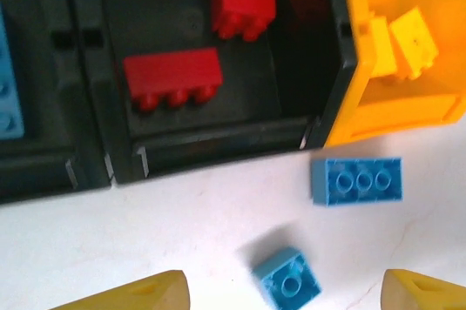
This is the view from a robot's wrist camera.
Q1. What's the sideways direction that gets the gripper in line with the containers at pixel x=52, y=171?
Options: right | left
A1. left

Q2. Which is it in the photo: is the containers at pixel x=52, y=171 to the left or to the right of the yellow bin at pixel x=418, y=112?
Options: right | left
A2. left

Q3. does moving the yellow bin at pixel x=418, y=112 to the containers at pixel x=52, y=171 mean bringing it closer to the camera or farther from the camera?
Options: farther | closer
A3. closer

